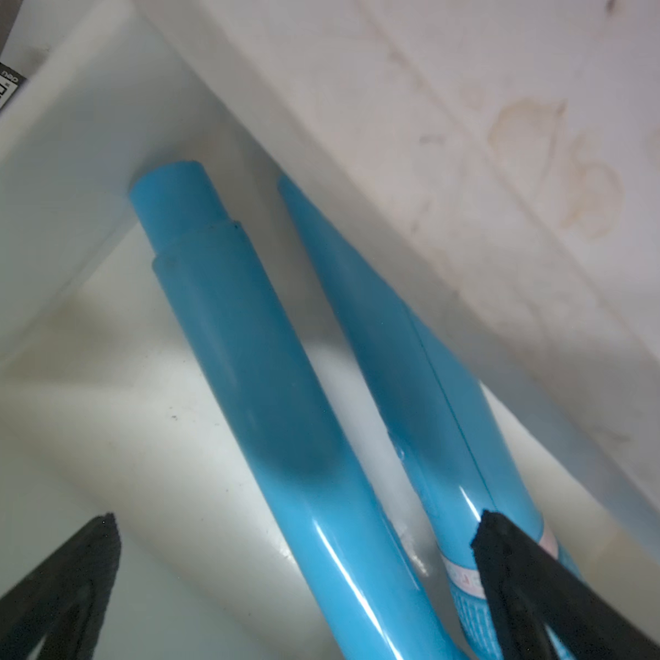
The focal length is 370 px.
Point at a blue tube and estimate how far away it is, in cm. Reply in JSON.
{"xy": [263, 371], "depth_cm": 10.7}
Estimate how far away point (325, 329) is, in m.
0.13
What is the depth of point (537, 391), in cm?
5.8
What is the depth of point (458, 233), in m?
0.05
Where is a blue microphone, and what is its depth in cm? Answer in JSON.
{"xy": [406, 353], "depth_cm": 10.9}
